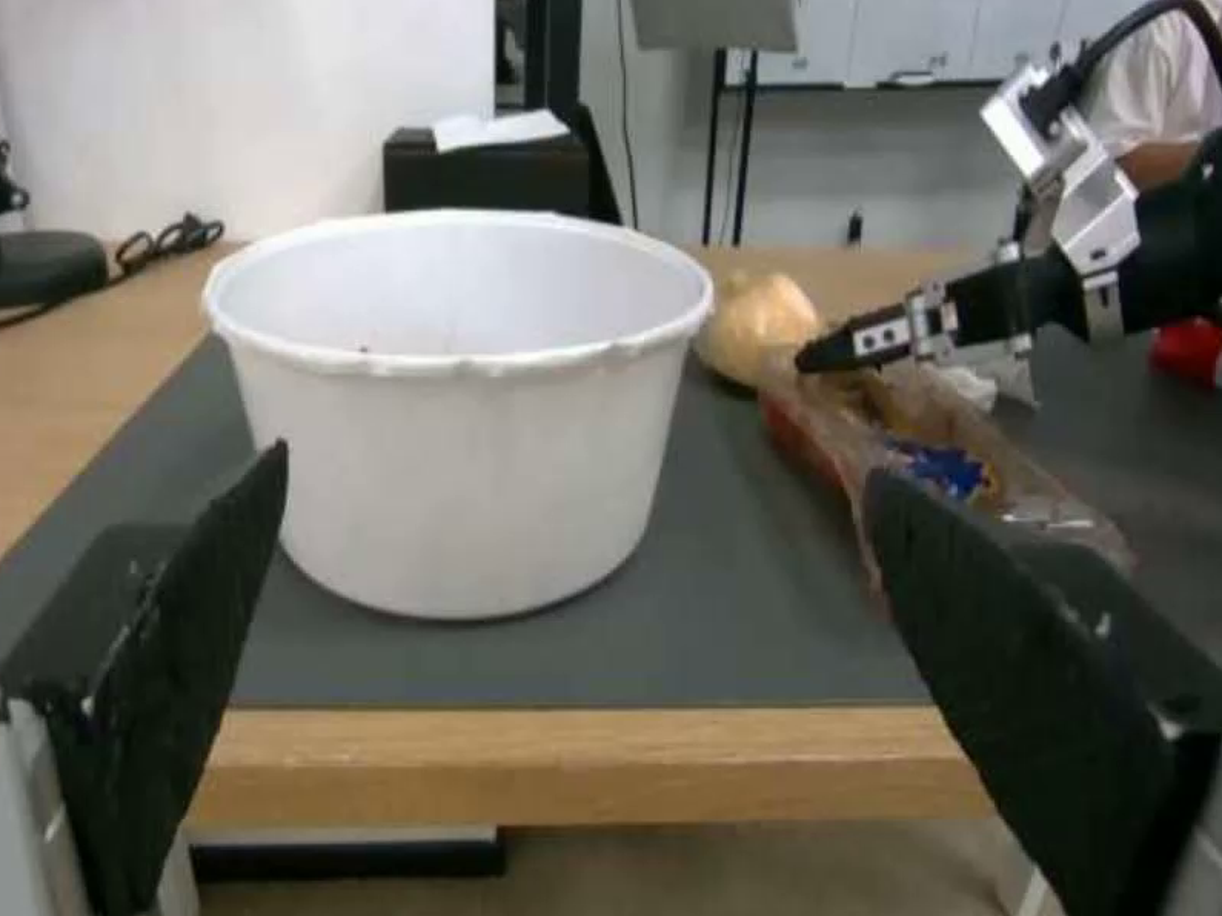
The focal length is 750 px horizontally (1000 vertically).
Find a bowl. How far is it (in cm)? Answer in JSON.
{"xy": [461, 395], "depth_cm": 26.9}
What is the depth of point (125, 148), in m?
0.83
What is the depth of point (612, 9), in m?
2.71
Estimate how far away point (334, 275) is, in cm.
43.3
